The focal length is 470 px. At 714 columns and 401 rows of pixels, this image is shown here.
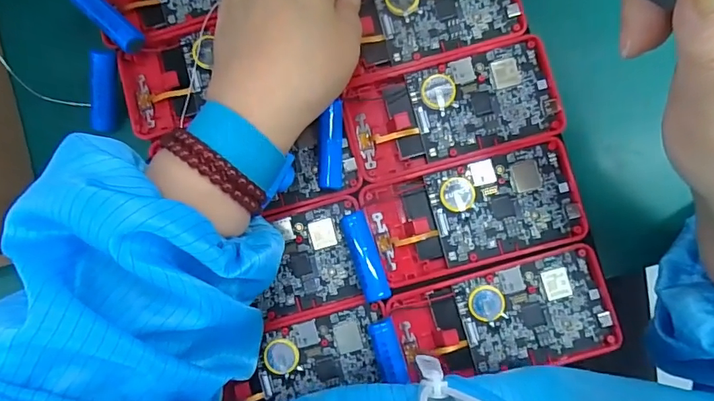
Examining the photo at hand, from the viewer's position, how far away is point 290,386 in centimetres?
27.6

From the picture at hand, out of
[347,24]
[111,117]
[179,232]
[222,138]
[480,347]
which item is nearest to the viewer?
[179,232]

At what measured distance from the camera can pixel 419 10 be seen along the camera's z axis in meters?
0.287

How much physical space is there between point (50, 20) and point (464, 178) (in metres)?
0.337

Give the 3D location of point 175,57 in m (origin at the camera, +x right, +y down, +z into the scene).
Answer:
(-0.115, -0.090, 0.296)

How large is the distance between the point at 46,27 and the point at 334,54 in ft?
0.877

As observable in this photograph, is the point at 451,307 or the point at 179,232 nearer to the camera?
the point at 179,232

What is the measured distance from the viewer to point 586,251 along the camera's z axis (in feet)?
0.884

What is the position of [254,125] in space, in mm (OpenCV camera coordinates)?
(-47, -34, 215)

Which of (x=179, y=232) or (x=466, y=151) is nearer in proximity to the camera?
(x=179, y=232)

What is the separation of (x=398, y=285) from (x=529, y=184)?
97mm

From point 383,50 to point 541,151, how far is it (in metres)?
0.113

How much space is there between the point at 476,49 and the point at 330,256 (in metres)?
0.152

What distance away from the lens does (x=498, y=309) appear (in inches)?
10.65

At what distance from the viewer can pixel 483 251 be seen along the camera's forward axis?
0.274m

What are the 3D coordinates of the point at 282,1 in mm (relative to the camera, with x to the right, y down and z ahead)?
(-35, -94, 221)

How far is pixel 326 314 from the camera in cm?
27.7

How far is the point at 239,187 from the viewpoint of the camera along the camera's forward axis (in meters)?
0.214

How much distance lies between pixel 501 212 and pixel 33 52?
35.4 centimetres

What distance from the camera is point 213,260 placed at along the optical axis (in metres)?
0.190

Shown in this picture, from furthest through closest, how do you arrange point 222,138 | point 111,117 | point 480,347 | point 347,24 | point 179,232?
point 111,117, point 480,347, point 347,24, point 222,138, point 179,232

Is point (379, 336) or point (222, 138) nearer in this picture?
point (222, 138)

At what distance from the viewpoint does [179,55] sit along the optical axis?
296 millimetres
